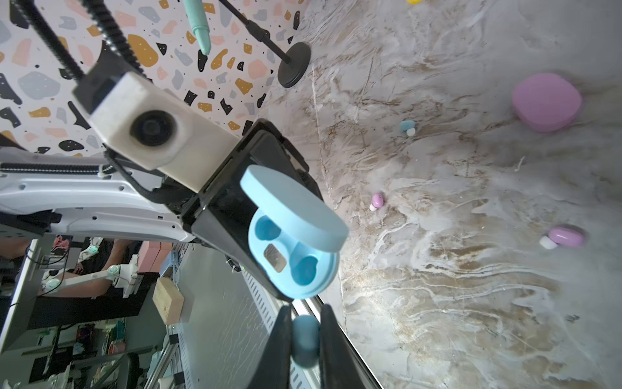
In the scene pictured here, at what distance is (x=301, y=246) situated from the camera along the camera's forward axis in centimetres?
10.7

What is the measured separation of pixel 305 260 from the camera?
0.110m

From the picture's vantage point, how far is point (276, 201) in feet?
0.286

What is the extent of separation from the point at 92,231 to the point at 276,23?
67.7 centimetres

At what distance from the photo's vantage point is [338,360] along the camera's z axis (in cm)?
6.4

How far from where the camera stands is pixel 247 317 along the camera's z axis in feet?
1.625

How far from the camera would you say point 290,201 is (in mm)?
91

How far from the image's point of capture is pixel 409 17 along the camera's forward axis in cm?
38.5

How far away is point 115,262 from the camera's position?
1.168 meters

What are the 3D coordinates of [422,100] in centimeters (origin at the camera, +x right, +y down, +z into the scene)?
(17.9, -13.4, 33.7)

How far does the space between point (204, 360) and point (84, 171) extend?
54.4 cm

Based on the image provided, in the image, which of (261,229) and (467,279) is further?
(467,279)

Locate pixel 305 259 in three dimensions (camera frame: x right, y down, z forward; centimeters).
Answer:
(-0.1, 3.2, 10.9)

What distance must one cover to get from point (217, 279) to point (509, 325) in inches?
24.46

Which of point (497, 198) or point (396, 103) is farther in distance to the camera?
point (396, 103)

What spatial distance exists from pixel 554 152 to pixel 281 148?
11.45 inches

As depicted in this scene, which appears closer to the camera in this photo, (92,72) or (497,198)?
(92,72)

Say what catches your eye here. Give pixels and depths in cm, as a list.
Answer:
- pale-blue earbud (305,339): 8.5 cm
